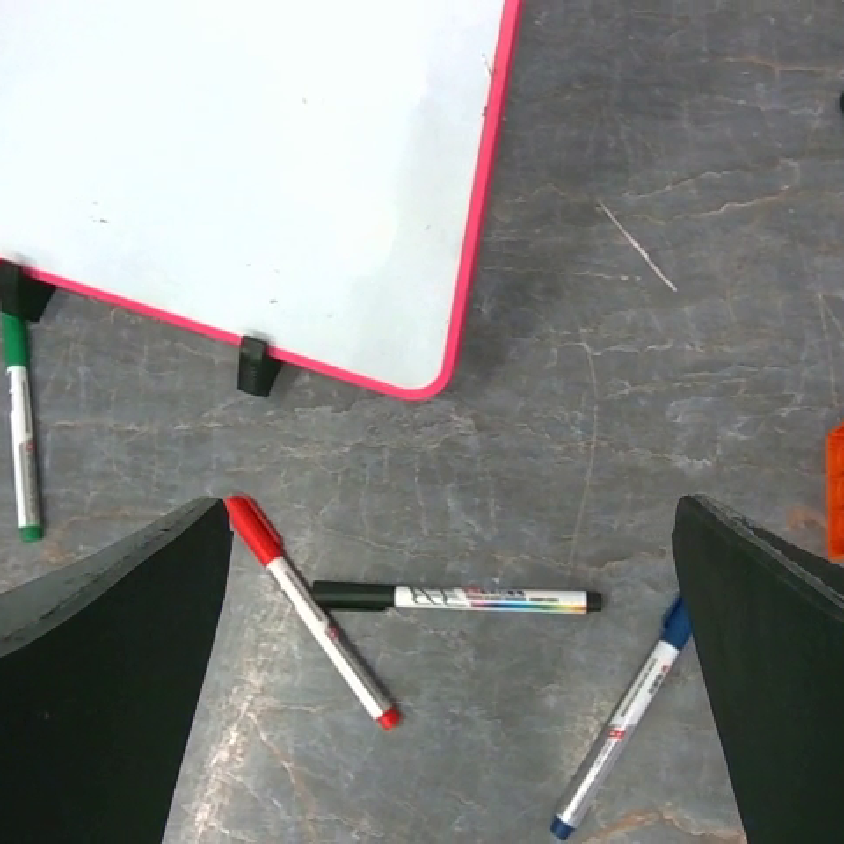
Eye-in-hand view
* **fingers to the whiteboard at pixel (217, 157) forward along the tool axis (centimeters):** 23.6
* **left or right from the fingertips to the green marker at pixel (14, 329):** left
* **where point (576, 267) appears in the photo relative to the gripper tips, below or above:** above
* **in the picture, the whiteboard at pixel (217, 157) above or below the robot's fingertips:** above
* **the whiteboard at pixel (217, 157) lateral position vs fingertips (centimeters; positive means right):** -11.1
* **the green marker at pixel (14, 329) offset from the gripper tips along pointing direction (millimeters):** 234
